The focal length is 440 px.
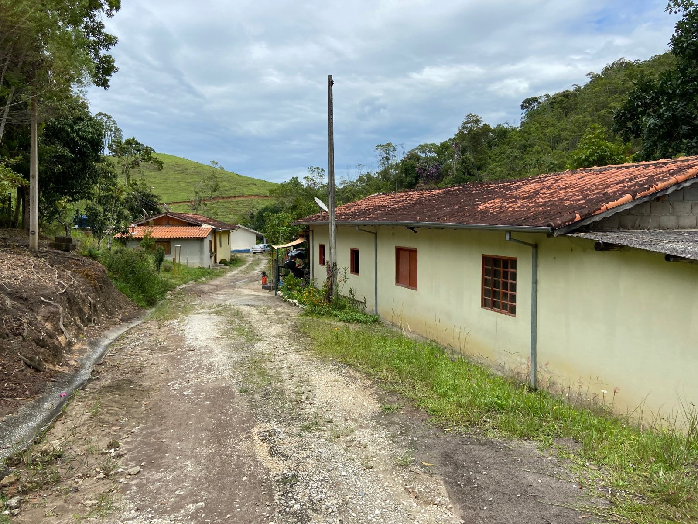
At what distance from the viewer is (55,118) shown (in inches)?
575

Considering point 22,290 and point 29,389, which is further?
point 22,290

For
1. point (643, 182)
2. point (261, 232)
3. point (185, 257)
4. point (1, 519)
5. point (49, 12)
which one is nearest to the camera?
point (1, 519)

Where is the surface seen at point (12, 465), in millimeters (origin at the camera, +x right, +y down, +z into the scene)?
(-3301, 1994, 4320)

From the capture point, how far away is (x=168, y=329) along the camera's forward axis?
37.1 ft

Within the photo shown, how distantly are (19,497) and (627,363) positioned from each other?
6.72m

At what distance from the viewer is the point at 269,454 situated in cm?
449

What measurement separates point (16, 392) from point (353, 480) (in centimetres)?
475

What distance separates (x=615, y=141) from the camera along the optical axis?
2672 centimetres

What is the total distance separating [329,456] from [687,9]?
705 inches

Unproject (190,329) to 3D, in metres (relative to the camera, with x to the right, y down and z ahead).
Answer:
(-4.07, 1.72, 11.29)

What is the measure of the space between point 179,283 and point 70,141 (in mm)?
8194

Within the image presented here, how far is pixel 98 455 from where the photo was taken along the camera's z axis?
4.58m

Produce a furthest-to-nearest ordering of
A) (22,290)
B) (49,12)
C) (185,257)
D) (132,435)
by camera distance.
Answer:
(185,257) > (49,12) > (22,290) > (132,435)

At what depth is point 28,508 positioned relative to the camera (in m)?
3.61

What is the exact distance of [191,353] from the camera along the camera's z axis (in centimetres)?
887

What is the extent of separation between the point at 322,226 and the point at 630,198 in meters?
12.2

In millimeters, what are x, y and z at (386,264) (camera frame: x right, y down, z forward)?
(1043, 78, 12156)

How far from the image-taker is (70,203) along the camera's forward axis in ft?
59.5

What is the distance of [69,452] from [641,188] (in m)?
7.95

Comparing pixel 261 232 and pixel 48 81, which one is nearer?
pixel 48 81

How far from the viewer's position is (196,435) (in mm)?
5043

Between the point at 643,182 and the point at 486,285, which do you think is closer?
the point at 643,182
